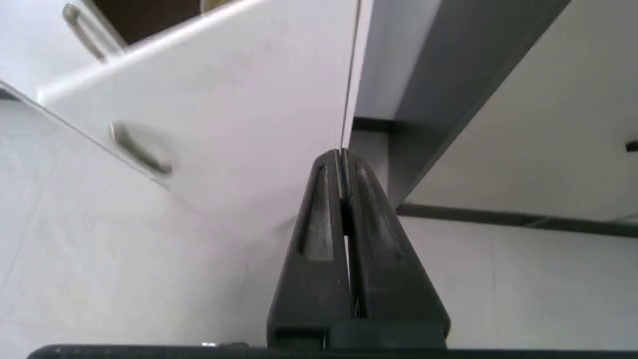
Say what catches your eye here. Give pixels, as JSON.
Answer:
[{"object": "door", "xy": [239, 110]}]

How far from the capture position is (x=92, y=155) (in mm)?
1091

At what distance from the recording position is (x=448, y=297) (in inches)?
41.08
